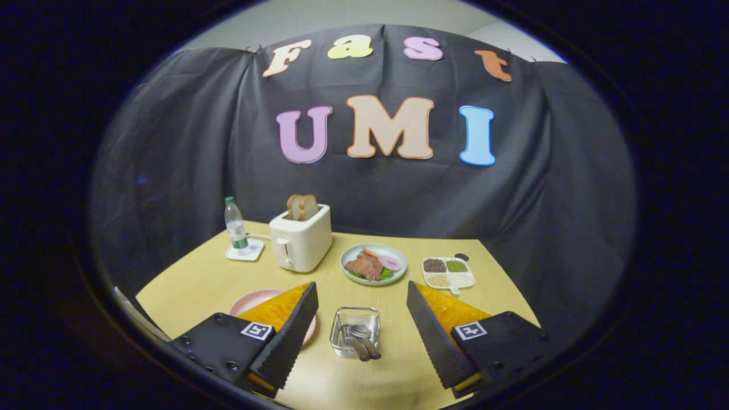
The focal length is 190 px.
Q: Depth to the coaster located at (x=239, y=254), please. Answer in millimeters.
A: 520
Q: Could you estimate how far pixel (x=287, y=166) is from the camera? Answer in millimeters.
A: 794
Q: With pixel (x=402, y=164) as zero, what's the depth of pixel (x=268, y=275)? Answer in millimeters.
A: -255
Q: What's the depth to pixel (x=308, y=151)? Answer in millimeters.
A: 758
